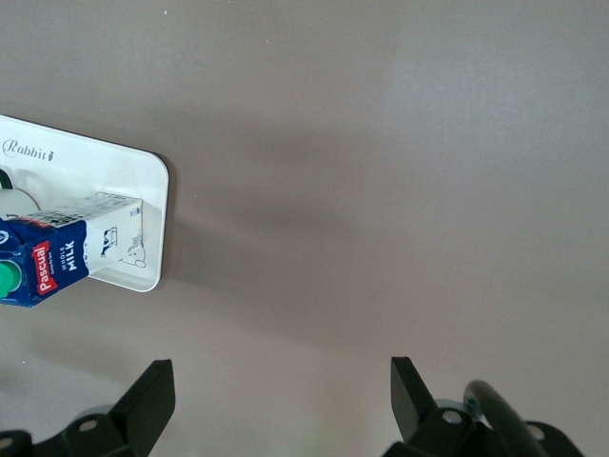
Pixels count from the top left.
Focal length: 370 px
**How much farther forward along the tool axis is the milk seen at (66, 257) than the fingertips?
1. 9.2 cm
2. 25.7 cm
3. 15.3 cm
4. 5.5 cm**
2

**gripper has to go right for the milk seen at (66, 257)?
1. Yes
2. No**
2

